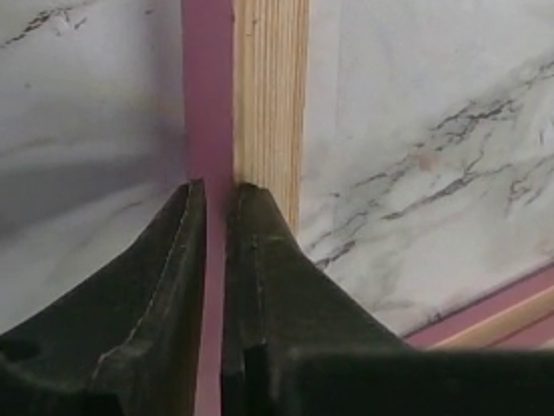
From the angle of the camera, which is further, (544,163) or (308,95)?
(544,163)

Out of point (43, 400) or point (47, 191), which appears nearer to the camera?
point (43, 400)

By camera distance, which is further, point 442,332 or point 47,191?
point 442,332

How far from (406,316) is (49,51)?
146 millimetres

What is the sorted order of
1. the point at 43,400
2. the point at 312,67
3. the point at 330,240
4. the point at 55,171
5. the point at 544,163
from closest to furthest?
the point at 43,400, the point at 55,171, the point at 312,67, the point at 330,240, the point at 544,163

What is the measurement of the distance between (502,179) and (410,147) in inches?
1.80

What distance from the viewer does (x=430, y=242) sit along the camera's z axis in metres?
0.229

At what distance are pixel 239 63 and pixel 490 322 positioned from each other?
0.154 m

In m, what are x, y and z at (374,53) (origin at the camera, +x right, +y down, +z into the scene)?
(0.022, -0.036, 0.178)

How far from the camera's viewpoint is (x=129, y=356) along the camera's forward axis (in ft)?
0.242

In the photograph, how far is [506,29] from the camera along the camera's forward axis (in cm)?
20.1

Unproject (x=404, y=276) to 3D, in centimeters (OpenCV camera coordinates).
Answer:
(3.6, 1.9, 23.1)

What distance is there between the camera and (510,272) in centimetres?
26.6

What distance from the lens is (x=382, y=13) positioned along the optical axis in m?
0.173

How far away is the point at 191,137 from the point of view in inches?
6.22

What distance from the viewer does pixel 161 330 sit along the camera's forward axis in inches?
3.31

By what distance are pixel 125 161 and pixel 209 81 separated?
0.024m

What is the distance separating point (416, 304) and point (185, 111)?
0.375 feet

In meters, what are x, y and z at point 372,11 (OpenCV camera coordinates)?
(0.021, -0.044, 0.171)

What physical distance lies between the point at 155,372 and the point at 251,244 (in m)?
0.036

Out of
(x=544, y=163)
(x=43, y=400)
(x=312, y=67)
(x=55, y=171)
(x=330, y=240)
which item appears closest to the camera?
(x=43, y=400)

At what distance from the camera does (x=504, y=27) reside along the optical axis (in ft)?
0.655

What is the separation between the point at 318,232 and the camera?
0.199 m
